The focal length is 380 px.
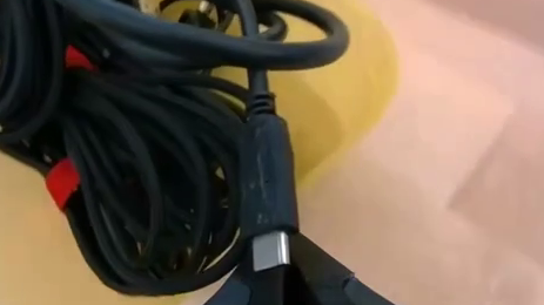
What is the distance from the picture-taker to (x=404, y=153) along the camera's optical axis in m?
0.154

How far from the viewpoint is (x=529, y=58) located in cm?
15.3

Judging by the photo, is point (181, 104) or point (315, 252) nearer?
point (315, 252)

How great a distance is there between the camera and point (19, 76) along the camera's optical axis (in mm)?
134

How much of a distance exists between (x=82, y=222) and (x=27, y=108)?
4.9cm

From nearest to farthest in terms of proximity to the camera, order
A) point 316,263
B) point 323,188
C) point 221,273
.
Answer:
1. point 316,263
2. point 221,273
3. point 323,188

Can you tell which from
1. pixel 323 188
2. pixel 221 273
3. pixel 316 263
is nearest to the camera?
pixel 316 263

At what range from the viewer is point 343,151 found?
0.158 meters

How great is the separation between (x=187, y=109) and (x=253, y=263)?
0.249ft

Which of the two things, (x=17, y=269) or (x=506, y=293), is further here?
(x=17, y=269)

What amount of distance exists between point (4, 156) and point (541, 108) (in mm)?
241

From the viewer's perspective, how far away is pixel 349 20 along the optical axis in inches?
6.57

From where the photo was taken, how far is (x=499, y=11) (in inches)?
6.20

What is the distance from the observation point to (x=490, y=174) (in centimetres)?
14.8

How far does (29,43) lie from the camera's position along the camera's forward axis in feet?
0.439

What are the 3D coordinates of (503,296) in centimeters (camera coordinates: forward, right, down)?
(14.0, 8.4, 5.2)

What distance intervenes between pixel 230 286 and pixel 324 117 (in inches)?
4.15

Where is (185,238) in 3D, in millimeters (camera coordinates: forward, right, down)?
(138, -32, 32)

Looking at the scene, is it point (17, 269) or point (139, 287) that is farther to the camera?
point (17, 269)

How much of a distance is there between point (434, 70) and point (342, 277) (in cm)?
11.3

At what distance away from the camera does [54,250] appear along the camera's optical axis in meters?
0.172

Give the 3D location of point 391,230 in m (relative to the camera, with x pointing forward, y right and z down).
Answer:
(0.150, 0.046, 0.031)

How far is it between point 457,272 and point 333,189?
2.17 inches
